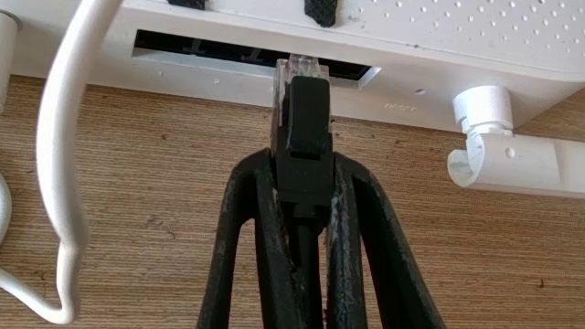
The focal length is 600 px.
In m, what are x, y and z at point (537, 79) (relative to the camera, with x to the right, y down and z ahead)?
(0.065, -0.023, 0.164)

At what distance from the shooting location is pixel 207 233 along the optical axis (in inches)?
5.89

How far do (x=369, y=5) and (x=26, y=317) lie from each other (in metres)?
0.110

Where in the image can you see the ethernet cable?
(306,136)

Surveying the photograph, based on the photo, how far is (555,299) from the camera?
17.9 centimetres

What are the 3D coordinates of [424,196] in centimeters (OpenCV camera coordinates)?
(3.9, 1.0, 17.8)

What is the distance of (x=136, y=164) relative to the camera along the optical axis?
5.92 inches

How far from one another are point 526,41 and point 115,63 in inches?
4.27

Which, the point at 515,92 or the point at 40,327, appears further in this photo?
the point at 515,92

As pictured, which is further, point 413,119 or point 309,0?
point 413,119

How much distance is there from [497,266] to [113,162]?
11.3cm

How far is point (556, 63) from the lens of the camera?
166 millimetres

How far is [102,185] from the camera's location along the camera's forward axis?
0.476 feet

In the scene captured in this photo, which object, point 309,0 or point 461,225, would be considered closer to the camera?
point 309,0

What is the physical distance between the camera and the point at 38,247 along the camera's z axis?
0.135 metres

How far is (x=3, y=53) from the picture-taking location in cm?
12.7

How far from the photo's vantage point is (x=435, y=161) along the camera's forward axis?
185mm

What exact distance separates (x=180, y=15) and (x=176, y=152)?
0.038m
